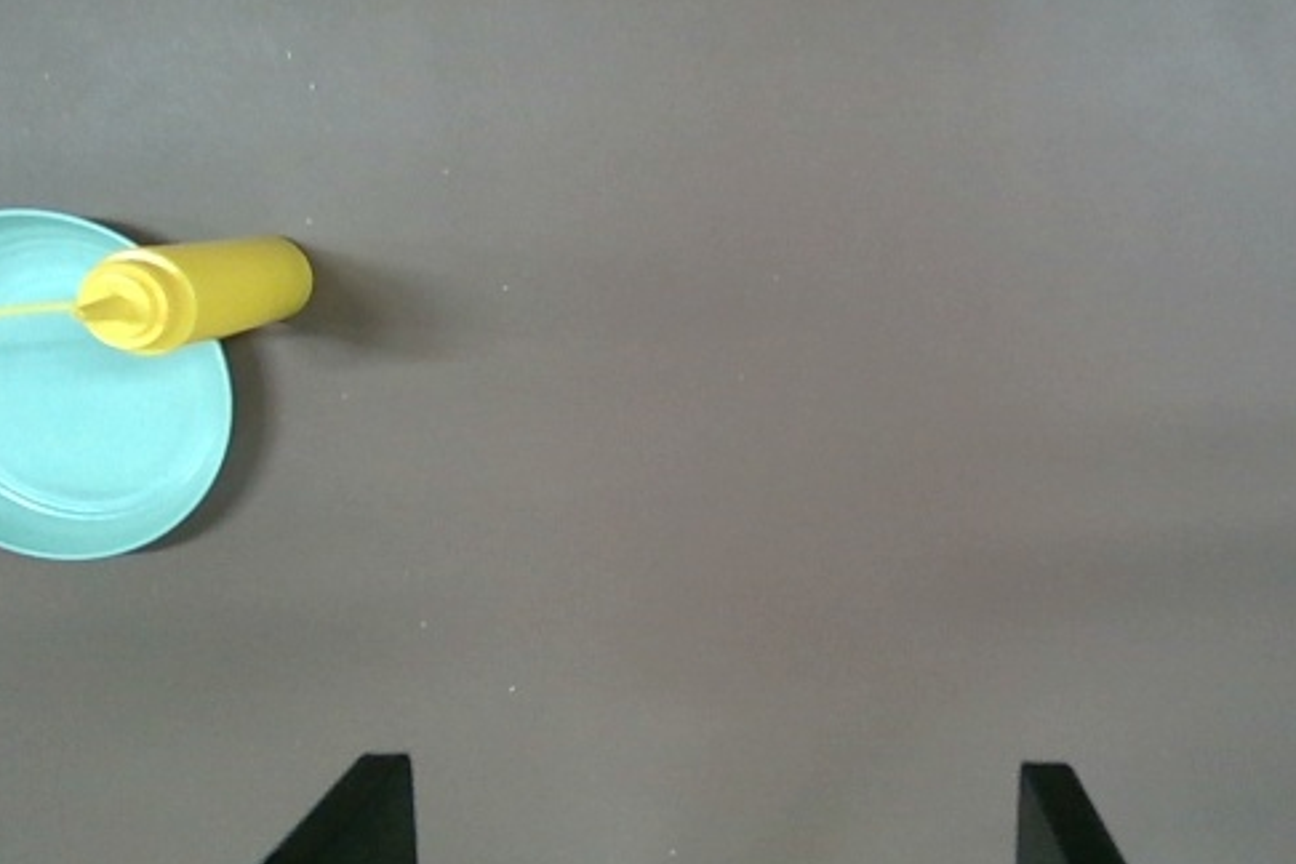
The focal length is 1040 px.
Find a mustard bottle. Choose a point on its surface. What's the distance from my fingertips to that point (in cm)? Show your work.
Where the fingertips would meet: pixel (725, 785), depth ≈ 16.4 cm
Mustard bottle: pixel (204, 297), depth ≈ 46.3 cm
Forward = object depth - fingertip depth = 46.3 - 16.4 = 29.9 cm
Right of the fingertips ≈ -25.6 cm
Down from the fingertips ≈ -11.1 cm
Distance = √(forward² + right² + down²) = √(29.9² + (-25.6)² + (-11.1)²) = 40.9 cm
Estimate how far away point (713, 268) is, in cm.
59.2
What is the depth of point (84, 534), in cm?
59.4
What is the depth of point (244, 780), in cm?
65.0
